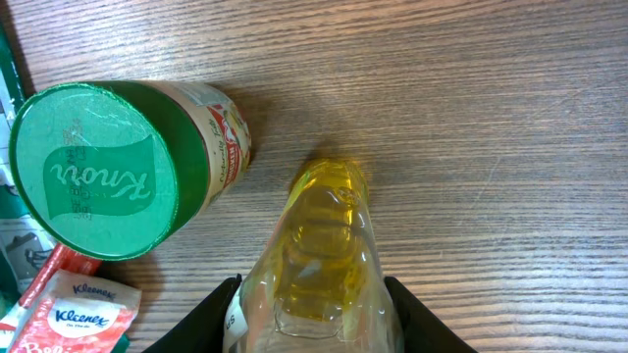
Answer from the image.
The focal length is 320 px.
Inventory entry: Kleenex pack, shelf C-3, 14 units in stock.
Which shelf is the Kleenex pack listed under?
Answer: The Kleenex pack is listed under shelf C-3.
what is distance of the green-lidded jar @ (x=98, y=168) to the camera
Answer in centimetres. Just the number.
Answer: 11.1
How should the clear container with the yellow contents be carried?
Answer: Gripped steadily, without squeezing hard
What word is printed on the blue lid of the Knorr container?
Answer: The lid is green rather than blue, and it says Knorr.
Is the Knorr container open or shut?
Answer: Shut, with its lid on
